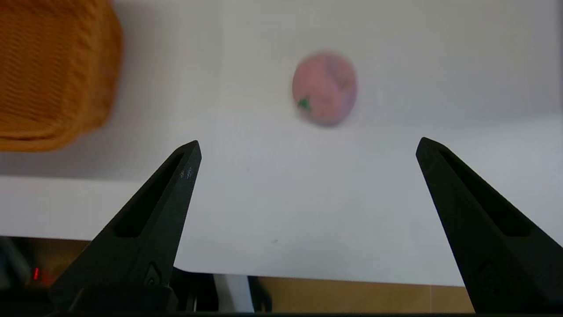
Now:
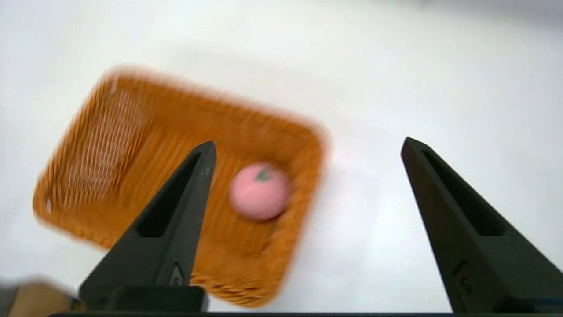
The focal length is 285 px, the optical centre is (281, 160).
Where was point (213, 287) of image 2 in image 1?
[6, 129]
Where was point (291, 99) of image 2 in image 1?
out of view
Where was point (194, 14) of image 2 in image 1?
out of view
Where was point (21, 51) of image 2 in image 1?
out of view
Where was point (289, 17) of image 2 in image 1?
out of view
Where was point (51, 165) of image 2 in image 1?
out of view
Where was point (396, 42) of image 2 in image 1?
out of view
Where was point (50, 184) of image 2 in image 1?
out of view
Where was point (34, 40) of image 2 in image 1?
out of view
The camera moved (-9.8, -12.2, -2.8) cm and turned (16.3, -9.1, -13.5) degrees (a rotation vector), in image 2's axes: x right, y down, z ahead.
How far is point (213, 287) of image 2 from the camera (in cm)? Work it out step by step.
In image 1: (6, 129)
Lens distortion: small
Without the rotation = (6, 129) rotated by (-16.3, 9.1, 13.5) degrees = (89, 159)
Shift in y = 159 - 287 = -128 px
Pixels from centre = 159 - 160 = -1 px
Depth = (focal length × move down - pixels from centre × move ahead) / shift = (285 × (-12.2) - (-1) × (-2.8)) / (-128) = (-3477 - 2.8) / (-128) = -3479.8 / (-128) = 27.2 cm
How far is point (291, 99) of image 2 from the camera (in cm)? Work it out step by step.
In image 1: out of view, so can't triangulate
Depth ≈ 42.4 cm
